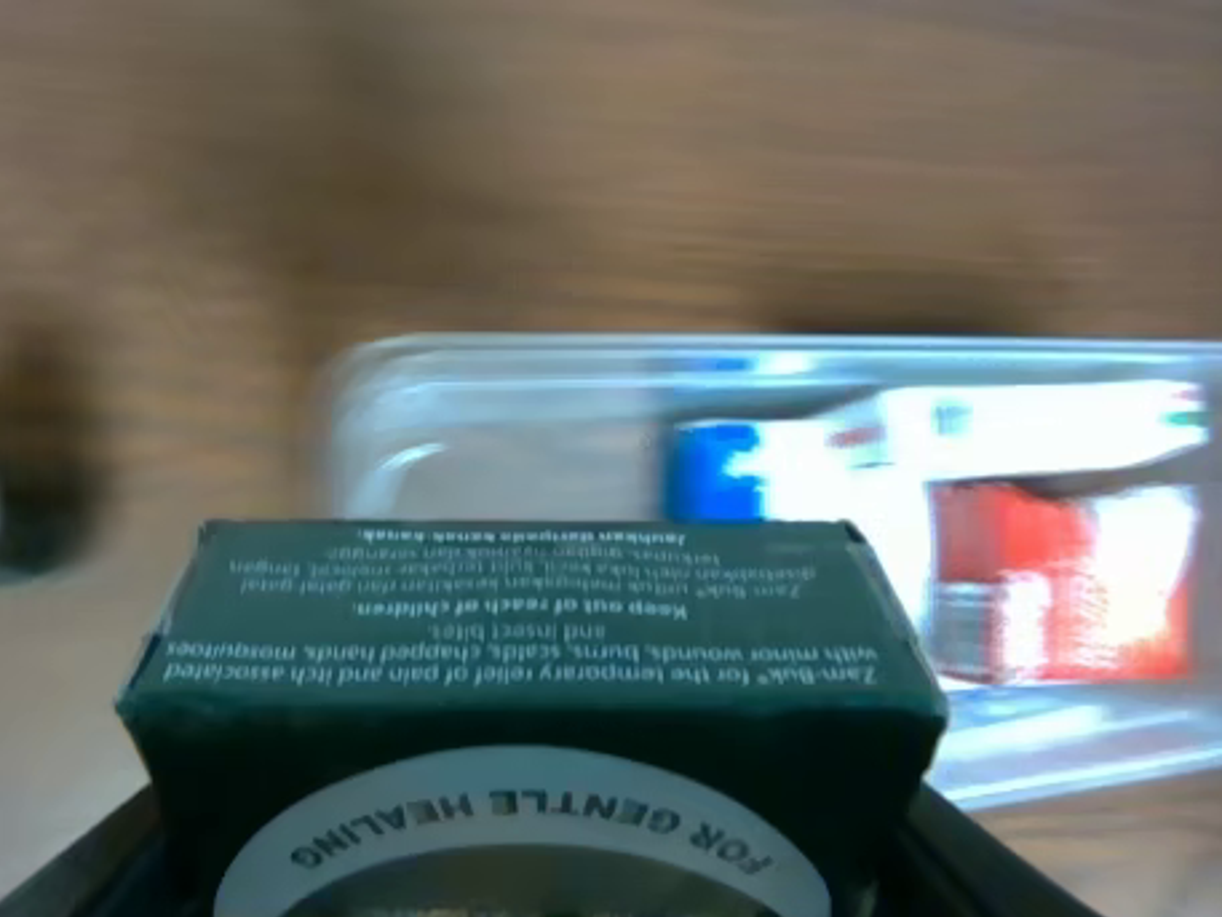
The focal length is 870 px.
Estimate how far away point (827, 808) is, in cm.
6.9
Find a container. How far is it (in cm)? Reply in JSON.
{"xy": [493, 426], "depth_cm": 31.6}
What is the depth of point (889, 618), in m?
0.07
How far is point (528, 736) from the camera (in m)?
0.07
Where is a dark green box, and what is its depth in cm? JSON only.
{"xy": [696, 650], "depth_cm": 6.8}
